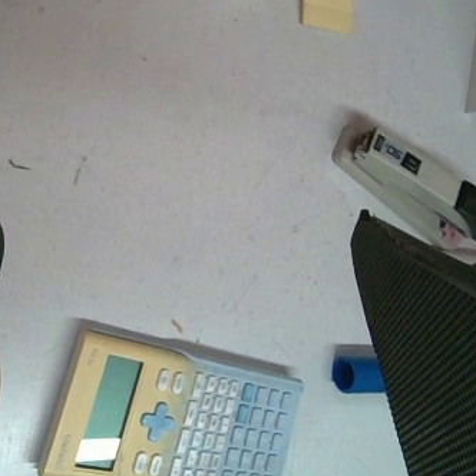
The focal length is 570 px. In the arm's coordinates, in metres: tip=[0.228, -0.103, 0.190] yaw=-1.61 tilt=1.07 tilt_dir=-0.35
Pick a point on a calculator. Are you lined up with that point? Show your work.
Calculator: pixel (158, 417)
Going straight down, the gripper lands at: (15, 223)
Error right in the image ≈ 0.081 m
Error up in the image ≈ -0.111 m
Image right, in the arm's axes = (cos(yaw), sin(yaw)) = (cos(-1.61), sin(-1.61)) = (-0.039, -0.999)
Image up, in the arm's axes = (-sin(yaw), cos(yaw)) = (0.999, -0.039)
Move = error right × image right + error up × image up = 0.081 × (-0.039, -0.999) + (-0.111) × (0.999, -0.039) = (-0.114, -0.077) m
Goal = tip + move = (0.228, -0.103) + (-0.114, -0.077) = (0.114, -0.180) m
Length of the move = √((-0.114)² + (-0.077)²) = 0.138 m
Lined up (within 0.02 m)? 0.138 ≥ 0.02, so no
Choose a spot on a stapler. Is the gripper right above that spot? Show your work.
Stapler: pixel (442, 205)
Going straight down, the gripper lands at: (15, 223)
Error right in the image ≈ 0.298 m
Error up in the image ≈ 0.014 m
Image right, in the arm's axes = (cos(yaw), sin(yaw)) = (cos(-1.61), sin(-1.61)) = (-0.039, -0.999)
Image up, in the arm's axes = (-sin(yaw), cos(yaw)) = (0.999, -0.039)
Move = error right × image right + error up × image up = 0.298 × (-0.039, -0.999) + 0.014 × (0.999, -0.039) = (0.002, -0.298) m
Goal = tip + move = (0.228, -0.103) + (0.002, -0.298) = (0.230, -0.401) m
Length of the move = √(0.002² + (-0.298)²) = 0.298 m
Lined up (within 0.02 m)? 0.298 ≥ 0.02, so no
